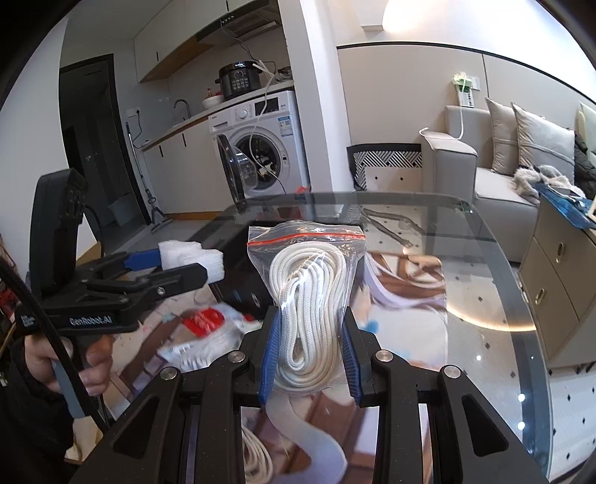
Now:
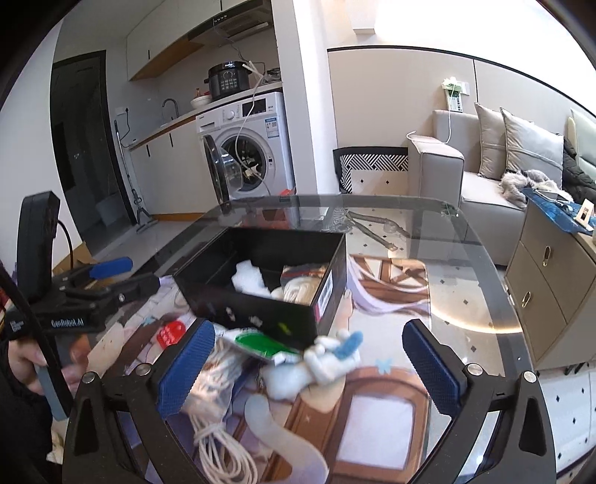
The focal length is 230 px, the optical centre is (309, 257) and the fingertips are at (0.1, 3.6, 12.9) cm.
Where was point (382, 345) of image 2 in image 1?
[400, 339]
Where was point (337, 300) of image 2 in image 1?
[356, 295]
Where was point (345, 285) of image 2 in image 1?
[363, 280]
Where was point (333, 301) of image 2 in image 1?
[353, 296]
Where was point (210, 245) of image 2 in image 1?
[229, 242]
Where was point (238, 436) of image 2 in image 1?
[257, 430]
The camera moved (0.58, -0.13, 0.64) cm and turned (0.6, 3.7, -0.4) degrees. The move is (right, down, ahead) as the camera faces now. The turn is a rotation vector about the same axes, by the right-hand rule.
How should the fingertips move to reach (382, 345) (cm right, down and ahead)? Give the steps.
In image 1: (400, 339)
Lens distortion: too large to triangulate
Depth by eye ≈ 21.4 cm
Right of the camera ≈ 7.5 cm
Down from the camera ≈ 9.0 cm
Offset = (right, down, depth) - fingertips = (7.5, 9.0, 21.4) - (0.1, 3.6, 12.9) = (7.4, 5.4, 8.5) cm
Between the fingers? no
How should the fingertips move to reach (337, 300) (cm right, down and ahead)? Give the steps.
In image 1: (356, 295)
Lens distortion: small
Corrected for the turn = (356, 295) rotated by (-0.6, -3.7, 0.4) degrees = (341, 297)
Shift in x = 341 - 337 = 4 px, too small to triangulate
Depth by eye ≈ 25.7 cm
Right of the camera ≈ 3.3 cm
Down from the camera ≈ 4.8 cm
Offset = (right, down, depth) - fingertips = (3.3, 4.8, 25.7) - (0.1, 3.6, 12.9) = (3.2, 1.2, 12.8) cm
Between the fingers? no
